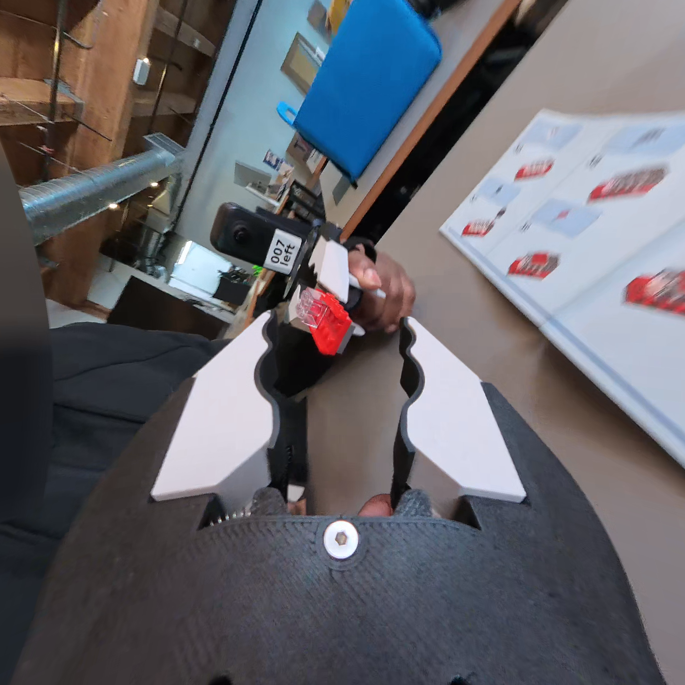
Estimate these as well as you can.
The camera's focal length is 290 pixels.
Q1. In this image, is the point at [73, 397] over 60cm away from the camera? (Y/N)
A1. N

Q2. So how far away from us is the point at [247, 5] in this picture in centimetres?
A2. I'd say 460.8cm.

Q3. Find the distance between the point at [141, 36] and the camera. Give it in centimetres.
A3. Close to 312.3cm.

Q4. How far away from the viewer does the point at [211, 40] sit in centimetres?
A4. It's about 485.6cm away.

